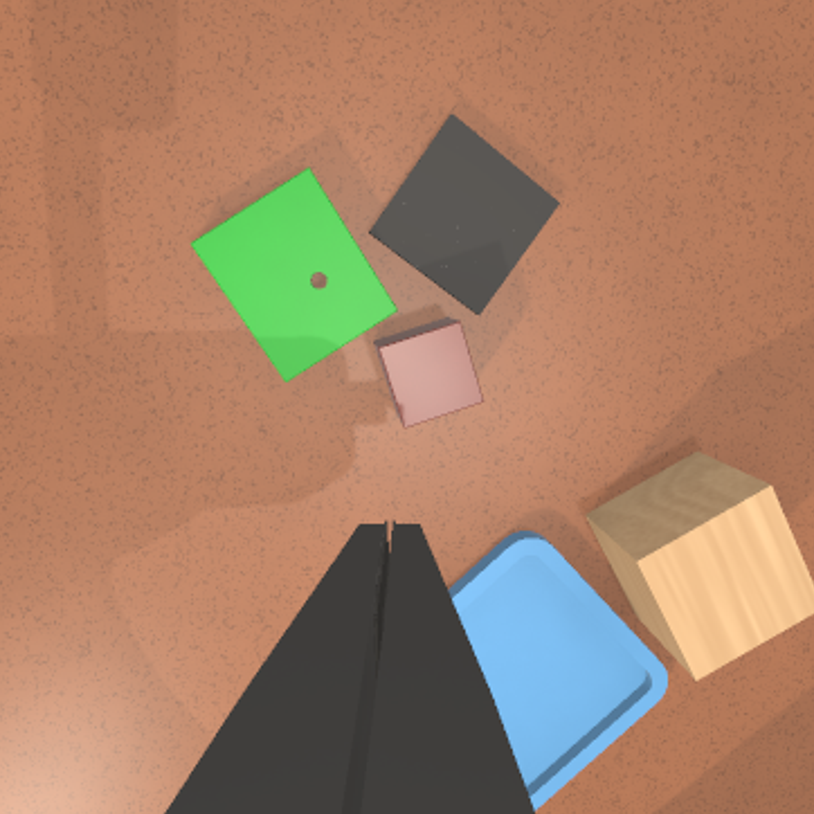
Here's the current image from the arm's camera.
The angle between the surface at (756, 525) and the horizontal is 0°.
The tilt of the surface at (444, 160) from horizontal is 0°.
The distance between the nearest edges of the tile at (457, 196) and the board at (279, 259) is 7 millimetres.
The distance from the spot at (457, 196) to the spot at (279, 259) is 73 millimetres.
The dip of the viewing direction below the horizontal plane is 79°.
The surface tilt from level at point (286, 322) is 0°.
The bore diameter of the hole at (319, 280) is 6 millimetres.
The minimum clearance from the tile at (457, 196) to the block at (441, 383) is 8 millimetres.
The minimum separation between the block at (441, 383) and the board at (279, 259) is 6 millimetres.
